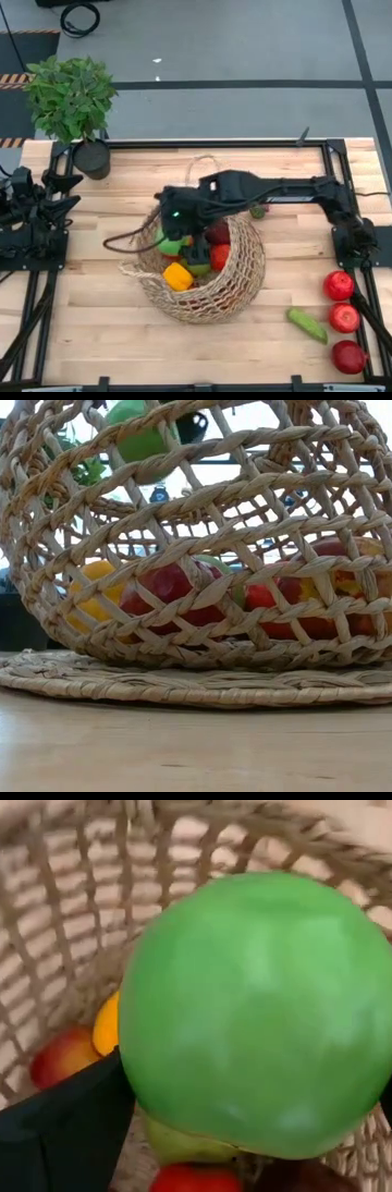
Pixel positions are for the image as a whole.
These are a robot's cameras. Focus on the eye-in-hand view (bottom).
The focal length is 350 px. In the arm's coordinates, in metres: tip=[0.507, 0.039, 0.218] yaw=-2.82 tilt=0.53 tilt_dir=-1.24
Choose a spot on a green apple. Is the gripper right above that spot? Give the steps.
Green apple: at (261, 1012)
Going straight down, the gripper lands at: (260, 1056)
Gap right in the picture ≈ -0.003 m
Gap up in the picture ≈ 0.009 m
Picture right, in the arm's axes = (cos(yaw), sin(yaw)) = (cos(-2.82), sin(-2.82)) = (-0.949, -0.316)
Picture up, in the arm's axes = (-sin(yaw), cos(yaw)) = (0.316, -0.949)
Move = gap right · picture right + gap up · picture up = -0.003 · (-0.949, -0.316) + 0.009 · (0.316, -0.949) = (0.006, -0.008) m
New position = tip + move = (0.507, 0.039) + (0.006, -0.008) = (0.513, 0.031) m
Distance to move = √(0.006² + (-0.008)²) = 0.010 m
Lined up (within 0.02 m)? 0.010 < 0.02, so yes
